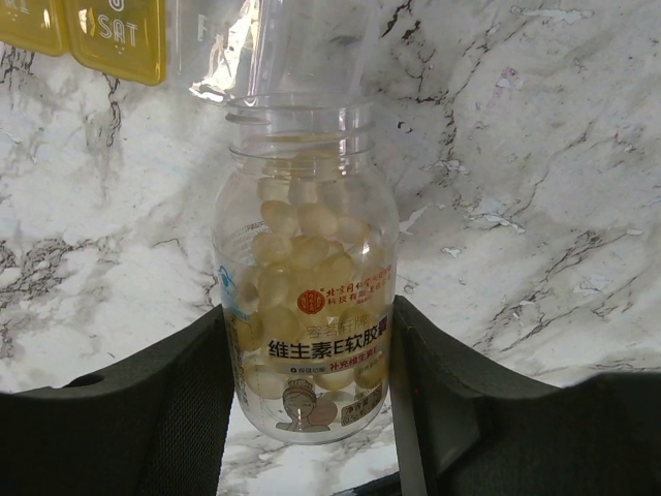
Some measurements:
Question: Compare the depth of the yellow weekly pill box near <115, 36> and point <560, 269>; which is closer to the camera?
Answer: yellow weekly pill box near <115, 36>

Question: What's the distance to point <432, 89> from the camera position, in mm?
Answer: 138

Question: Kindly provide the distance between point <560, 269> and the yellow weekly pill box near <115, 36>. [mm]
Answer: 191

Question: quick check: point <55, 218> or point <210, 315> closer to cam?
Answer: point <210, 315>

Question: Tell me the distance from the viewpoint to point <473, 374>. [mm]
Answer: 76

